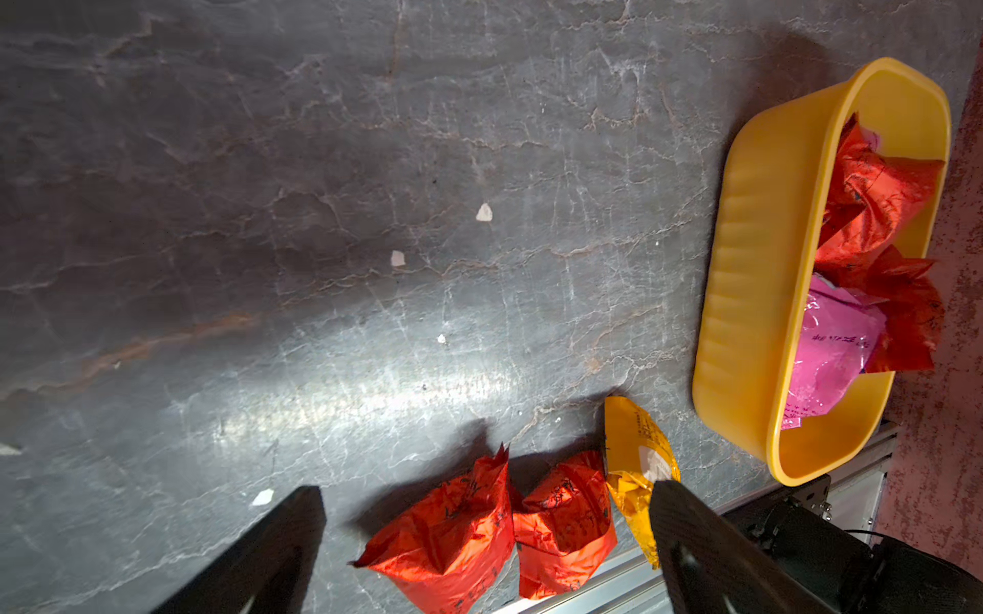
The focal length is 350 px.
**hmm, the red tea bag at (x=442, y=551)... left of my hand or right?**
Left

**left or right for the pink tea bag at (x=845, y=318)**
Right

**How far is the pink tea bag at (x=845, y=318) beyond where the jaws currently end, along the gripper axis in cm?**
10.8 cm

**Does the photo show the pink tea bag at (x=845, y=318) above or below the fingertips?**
Above

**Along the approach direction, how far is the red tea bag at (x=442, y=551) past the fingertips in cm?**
3.1 cm

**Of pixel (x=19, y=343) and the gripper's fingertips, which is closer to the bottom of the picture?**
The gripper's fingertips

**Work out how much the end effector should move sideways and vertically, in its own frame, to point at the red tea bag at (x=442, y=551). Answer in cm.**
2.1 cm to the left; 7.9 cm down

